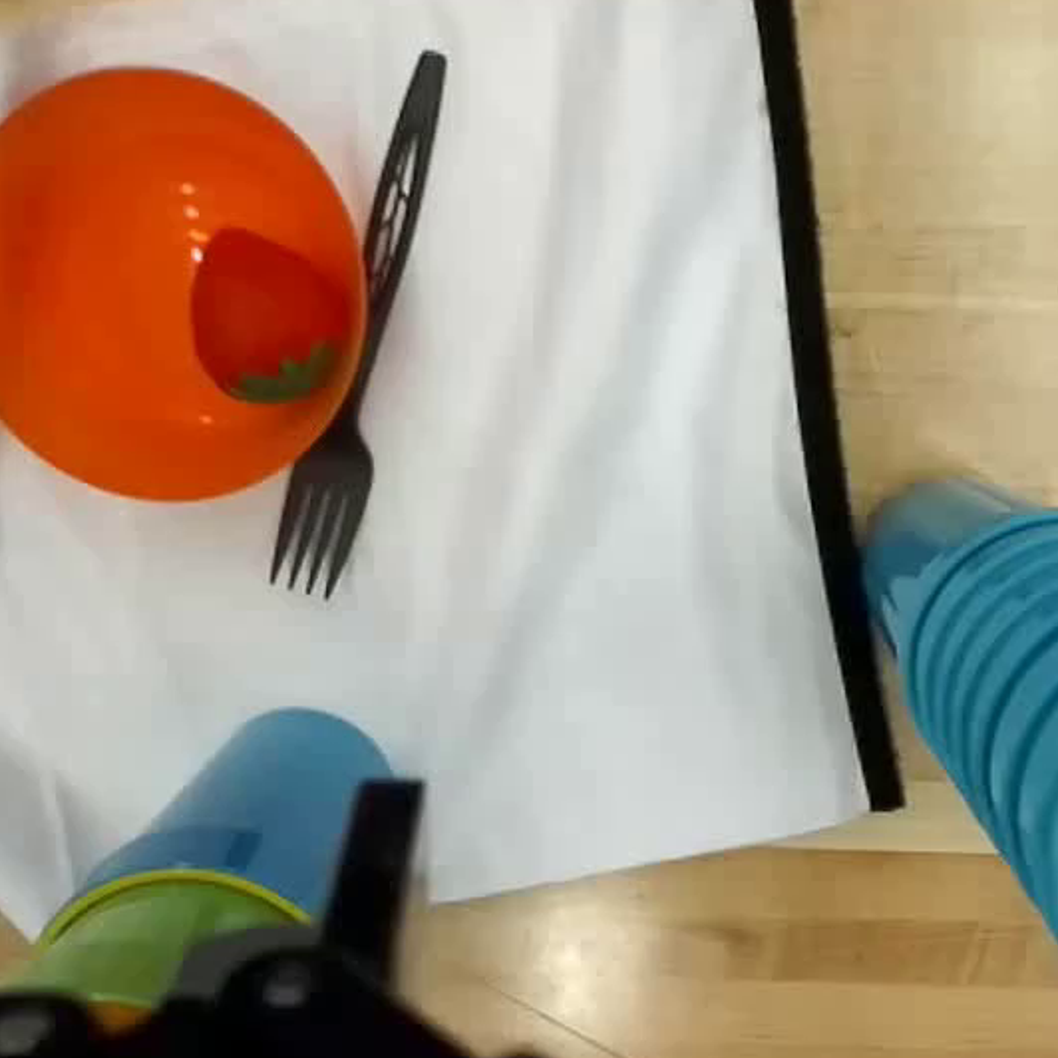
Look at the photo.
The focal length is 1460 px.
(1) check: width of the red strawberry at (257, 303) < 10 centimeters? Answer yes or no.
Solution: Yes
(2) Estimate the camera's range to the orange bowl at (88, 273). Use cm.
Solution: Somewhere near 44.0 centimeters.
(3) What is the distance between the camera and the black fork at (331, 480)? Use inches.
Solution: 18.3 inches or so.
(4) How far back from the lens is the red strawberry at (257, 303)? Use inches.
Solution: Somewhere near 16.3 inches.
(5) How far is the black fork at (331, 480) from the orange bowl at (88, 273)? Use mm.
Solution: Looks like 94 millimeters.
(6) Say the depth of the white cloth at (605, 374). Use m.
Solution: 0.454 meters.
